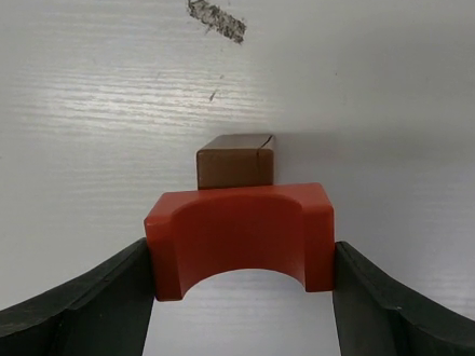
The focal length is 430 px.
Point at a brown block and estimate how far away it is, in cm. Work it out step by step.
Position in the image: (234, 161)
Opposite edges: (196, 163), (273, 159)
Size in pixels = √((273 − 196)² + (163 − 159)²) = 77 px
Physical size ≈ 2.9 cm
Depth = focal length × physical size ÷ size in pixels = 430 × 2.9 ÷ 77 = 16.2 cm
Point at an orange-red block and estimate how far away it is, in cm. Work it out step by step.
Position in the image: (203, 234)
Opposite edges: (149, 247), (333, 236)
Size in pixels = √((333 − 149)² + (247 − 236)²) = 184 px
Physical size ≈ 5.9 cm
Depth = focal length × physical size ÷ size in pixels = 430 × 5.9 ÷ 184 = 13.8 cm
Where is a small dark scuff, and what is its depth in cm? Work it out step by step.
Position in the image: (201, 10)
Opposite edges: (188, 1), (243, 35)
Size in pixels = √((243 − 188)² + (35 − 1)²) = 65 px
Physical size ≈ 3.1 cm
Depth = focal length × physical size ÷ size in pixels = 430 × 3.1 ÷ 65 = 20.5 cm
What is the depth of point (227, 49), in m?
0.206
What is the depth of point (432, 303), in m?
0.091
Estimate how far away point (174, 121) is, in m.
0.215
